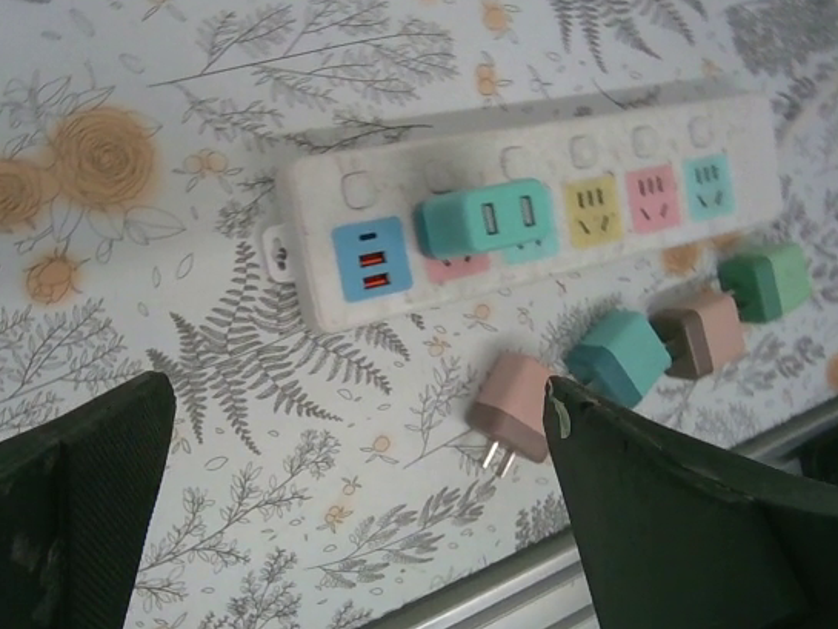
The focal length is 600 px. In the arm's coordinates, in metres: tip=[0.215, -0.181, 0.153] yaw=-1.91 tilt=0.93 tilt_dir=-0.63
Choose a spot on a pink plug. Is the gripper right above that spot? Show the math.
Pink plug: pixel (505, 412)
Where the gripper would land: (249, 353)
Offset right in the picture ≈ 0.124 m
Offset up in the picture ≈ -0.032 m
Picture right, in the arm's axes = (cos(yaw), sin(yaw)) = (cos(-1.91), sin(-1.91)) = (-0.333, -0.943)
Picture up, in the arm's axes = (-sin(yaw), cos(yaw)) = (0.943, -0.333)
Move = offset right × picture right + offset up × picture up = 0.124 × (-0.333, -0.943) + (-0.032) × (0.943, -0.333) = (-0.071, -0.106) m
Target = tip + move = (0.215, -0.181) + (-0.071, -0.106) = (0.144, -0.287) m
Distance to move = √((-0.071)² + (-0.106)²) = 0.128 m
Lined up (within 0.02 m)? 0.128 ≥ 0.02, so no
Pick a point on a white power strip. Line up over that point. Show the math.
White power strip: pixel (661, 177)
Where the gripper would land: (249, 353)
Offset right in the picture ≈ 0.219 m
Offset up in the picture ≈ 0.092 m
Picture right, in the arm's axes = (cos(yaw), sin(yaw)) = (cos(-1.91), sin(-1.91)) = (-0.333, -0.943)
Picture up, in the arm's axes = (-sin(yaw), cos(yaw)) = (0.943, -0.333)
Move = offset right × picture right + offset up × picture up = 0.219 × (-0.333, -0.943) + 0.092 × (0.943, -0.333) = (0.014, -0.237) m
Target = tip + move = (0.215, -0.181) + (0.014, -0.237) = (0.229, -0.418) m
Distance to move = √(0.014² + (-0.237)²) = 0.237 m
Lined up before moving (within 0.02 m)? 0.237 ≥ 0.02, so no
